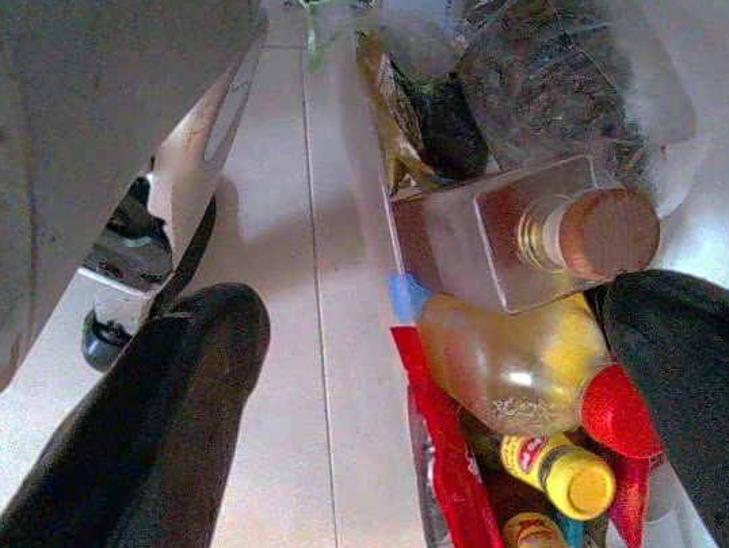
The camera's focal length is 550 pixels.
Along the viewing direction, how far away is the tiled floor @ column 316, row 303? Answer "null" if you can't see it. ~63.0 centimeters
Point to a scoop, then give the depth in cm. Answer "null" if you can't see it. null
